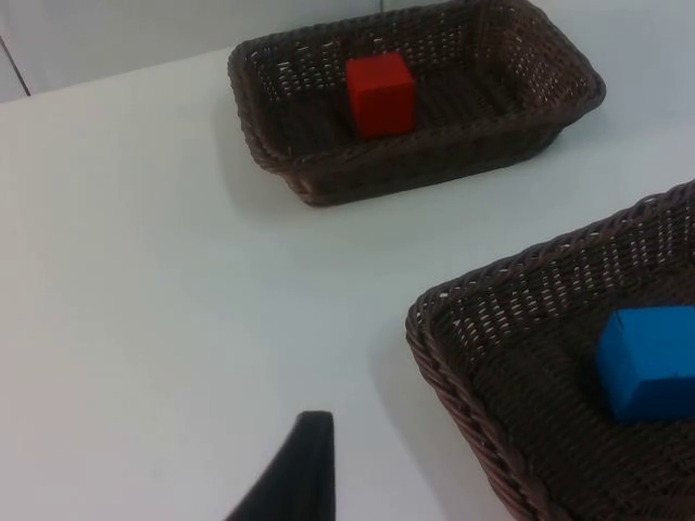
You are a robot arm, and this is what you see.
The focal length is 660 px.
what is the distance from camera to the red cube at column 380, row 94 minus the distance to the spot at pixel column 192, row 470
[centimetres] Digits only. 13.9
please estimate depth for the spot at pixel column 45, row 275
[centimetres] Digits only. 53.4
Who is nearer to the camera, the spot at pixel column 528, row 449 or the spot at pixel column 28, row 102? spot at pixel column 528, row 449
